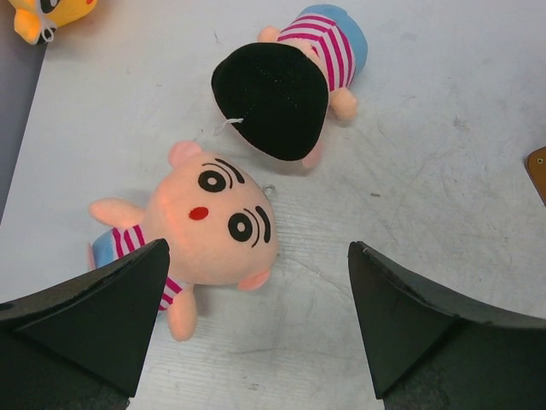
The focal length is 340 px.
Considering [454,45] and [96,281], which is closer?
[96,281]

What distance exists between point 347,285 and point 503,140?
0.794ft

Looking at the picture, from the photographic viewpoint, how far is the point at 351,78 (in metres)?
0.333

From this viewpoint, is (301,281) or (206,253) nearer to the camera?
(206,253)

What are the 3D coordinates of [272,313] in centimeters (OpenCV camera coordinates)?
(0.1, 10.5, 33.9)

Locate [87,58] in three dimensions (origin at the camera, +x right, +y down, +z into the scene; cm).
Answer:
(-21.2, -17.3, 38.3)

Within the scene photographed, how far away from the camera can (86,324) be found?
0.084 metres

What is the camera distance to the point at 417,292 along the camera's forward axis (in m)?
0.088

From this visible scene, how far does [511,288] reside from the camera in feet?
1.135

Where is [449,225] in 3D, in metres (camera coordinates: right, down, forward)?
(0.190, 0.018, 0.356)

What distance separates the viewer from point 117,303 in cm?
10.1

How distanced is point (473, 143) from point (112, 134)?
402 millimetres

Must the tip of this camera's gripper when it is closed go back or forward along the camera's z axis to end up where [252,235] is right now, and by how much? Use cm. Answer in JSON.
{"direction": "forward", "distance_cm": 11.4}

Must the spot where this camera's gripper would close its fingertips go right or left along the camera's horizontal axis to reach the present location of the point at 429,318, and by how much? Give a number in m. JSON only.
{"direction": "right", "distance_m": 0.040}

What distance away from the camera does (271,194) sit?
0.359 metres

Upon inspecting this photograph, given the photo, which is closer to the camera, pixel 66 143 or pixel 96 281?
pixel 96 281

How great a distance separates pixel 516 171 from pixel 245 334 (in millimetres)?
343

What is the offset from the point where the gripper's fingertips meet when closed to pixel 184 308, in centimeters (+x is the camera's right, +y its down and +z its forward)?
(-6.9, 6.8, 13.5)

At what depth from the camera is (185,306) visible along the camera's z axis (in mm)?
285

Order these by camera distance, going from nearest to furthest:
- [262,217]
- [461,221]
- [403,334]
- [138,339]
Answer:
[403,334], [138,339], [262,217], [461,221]

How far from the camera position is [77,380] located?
81 mm

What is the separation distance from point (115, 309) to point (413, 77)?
1.305 ft

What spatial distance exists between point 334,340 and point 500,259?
19.6cm

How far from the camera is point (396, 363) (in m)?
0.094

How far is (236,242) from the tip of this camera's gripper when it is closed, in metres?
0.109

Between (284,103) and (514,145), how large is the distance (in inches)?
10.95

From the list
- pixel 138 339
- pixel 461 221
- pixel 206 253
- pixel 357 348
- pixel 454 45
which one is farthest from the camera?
pixel 454 45
